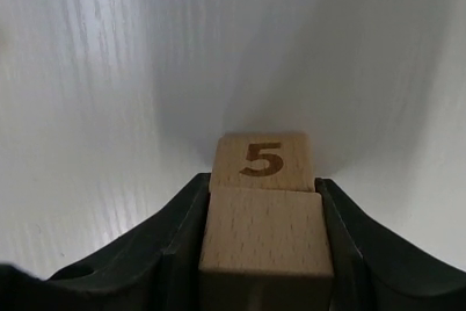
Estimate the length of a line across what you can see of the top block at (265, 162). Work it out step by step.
Real span ~ 2.8 cm
Opposite edges: (215, 162), (311, 162)
Apparent span = 311 - 215 = 96 px
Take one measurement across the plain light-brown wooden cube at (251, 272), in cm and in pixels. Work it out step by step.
Real span ~ 2.9 cm
Opposite edges: (199, 269), (331, 277)
Apparent span = sqrt((331 - 199)**2 + (277 - 269)**2) = 132 px
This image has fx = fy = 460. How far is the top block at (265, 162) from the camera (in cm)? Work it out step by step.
Distance = focal length * real span / apparent span = 460 * 2.8 / 96 = 13.4 cm
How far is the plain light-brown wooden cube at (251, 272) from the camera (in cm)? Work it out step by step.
Distance = focal length * real span / apparent span = 460 * 2.9 / 132 = 10.1 cm
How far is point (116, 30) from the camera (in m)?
0.135
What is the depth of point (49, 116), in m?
0.152
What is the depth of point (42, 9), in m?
0.133
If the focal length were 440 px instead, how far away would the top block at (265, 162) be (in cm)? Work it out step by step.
Distance = focal length * real span / apparent span = 440 * 2.8 / 96 = 12.8 cm
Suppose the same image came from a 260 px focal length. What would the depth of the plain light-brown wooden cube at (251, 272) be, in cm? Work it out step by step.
Distance = focal length * real span / apparent span = 260 * 2.9 / 132 = 5.7 cm
